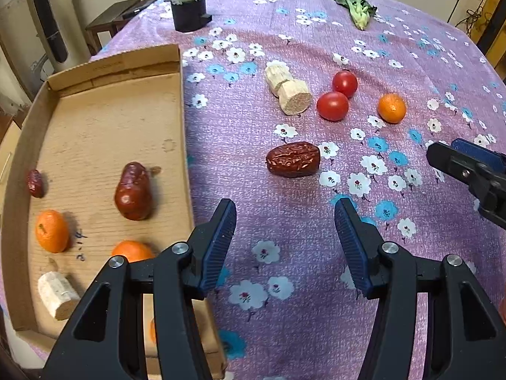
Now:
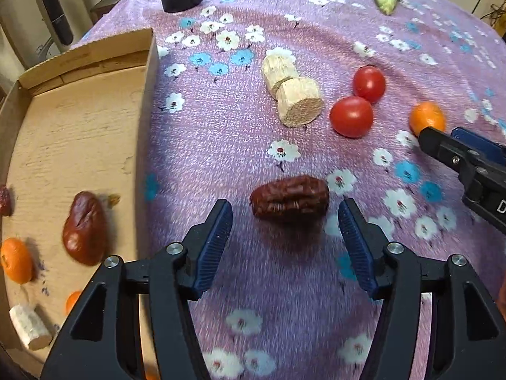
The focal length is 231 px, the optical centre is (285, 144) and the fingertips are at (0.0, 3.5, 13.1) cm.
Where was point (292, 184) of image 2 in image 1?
[295, 145]
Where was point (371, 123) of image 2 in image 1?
[347, 111]
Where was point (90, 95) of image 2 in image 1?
[123, 95]
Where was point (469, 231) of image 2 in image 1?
[435, 187]
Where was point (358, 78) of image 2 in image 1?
[336, 79]
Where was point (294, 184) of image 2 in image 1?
[296, 145]
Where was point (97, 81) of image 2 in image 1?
[127, 85]
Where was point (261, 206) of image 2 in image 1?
[274, 160]
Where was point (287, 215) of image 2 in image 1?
[292, 169]
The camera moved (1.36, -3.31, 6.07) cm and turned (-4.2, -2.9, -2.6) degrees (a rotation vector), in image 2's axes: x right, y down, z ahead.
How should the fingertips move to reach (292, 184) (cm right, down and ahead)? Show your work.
Match in image 1: (295, 145)
Lens distortion: small
Corrected for the turn = (295, 145) rotated by (4.2, 2.9, 2.6) degrees = (307, 129)
Disparity in y = 129 - 184 = -55 px
Pixels from centre = 129 - 144 = -15 px
Depth = (focal length * move down - pixels from centre * move ahead) / disparity = (231 * (-3.31) - (-15) * 6.07) / (-55) = (-764.61 - (-91.05)) / (-55) = -673.56 / (-55) = 12.2 cm
Right of the camera = (x - centre x) * depth / focal length = (292 - 285) * 12.2 / 231 = 0.4 cm
Down from the camera = (y - centre y) * depth / focal length = (184 - 144) * 12.2 / 231 = 2.1 cm
Offset = (right, down, depth) - fingertips = (0.4, 2.1, 12.2) - (0.0, 3.5, 13.1) = (0.4, -1.4, -0.9) cm
Between the fingers? maybe
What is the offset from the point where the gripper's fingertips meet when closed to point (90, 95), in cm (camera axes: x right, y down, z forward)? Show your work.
Match in image 1: (123, 95)
Lens distortion: too large to triangulate
Depth by eye ≈ 15.8 cm
Right of the camera ≈ -18.7 cm
Down from the camera ≈ -4.7 cm
Offset = (right, down, depth) - fingertips = (-18.7, -4.7, 15.8) - (0.0, 3.5, 13.1) = (-18.7, -8.2, 2.7) cm
Between the fingers? no
